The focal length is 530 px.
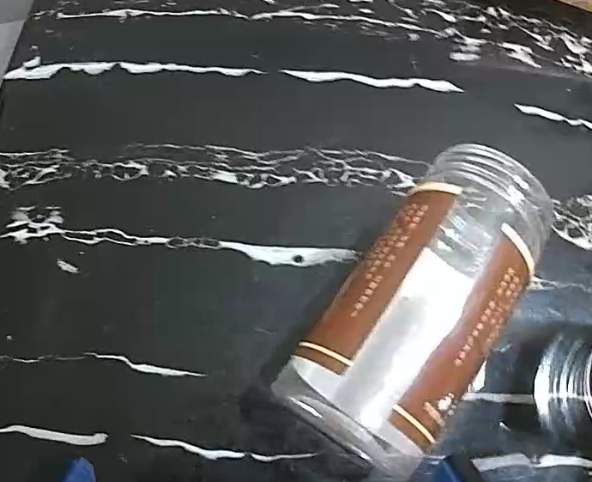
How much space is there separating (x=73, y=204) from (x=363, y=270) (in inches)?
5.48

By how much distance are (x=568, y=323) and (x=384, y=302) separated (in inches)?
4.75

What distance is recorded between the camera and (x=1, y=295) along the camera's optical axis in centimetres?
21.6

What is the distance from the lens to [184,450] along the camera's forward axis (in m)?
0.200

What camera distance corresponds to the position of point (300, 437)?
0.204 m

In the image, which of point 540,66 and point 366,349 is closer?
point 366,349

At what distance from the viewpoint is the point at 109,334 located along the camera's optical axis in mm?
213

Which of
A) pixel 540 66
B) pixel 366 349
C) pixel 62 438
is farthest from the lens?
pixel 540 66

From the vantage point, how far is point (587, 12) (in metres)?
0.302

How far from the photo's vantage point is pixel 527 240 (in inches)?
7.04

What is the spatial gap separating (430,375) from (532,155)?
0.157 m

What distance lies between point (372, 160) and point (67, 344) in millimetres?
163

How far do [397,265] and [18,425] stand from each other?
0.172 meters

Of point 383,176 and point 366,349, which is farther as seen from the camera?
point 383,176

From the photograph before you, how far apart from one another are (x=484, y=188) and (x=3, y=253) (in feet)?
0.690

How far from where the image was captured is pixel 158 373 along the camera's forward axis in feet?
0.687

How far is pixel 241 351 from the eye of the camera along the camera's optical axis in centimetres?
21.5

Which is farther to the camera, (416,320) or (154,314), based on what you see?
(154,314)

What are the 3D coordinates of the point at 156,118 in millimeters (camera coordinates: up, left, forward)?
(61, 67, 249)

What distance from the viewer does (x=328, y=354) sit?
0.541 feet

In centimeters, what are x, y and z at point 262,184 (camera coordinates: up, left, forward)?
(2.6, 1.5, 24.0)

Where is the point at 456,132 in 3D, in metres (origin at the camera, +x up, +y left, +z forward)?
(0.056, -0.082, 0.257)

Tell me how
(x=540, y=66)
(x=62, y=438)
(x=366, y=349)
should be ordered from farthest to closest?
(x=540, y=66), (x=62, y=438), (x=366, y=349)
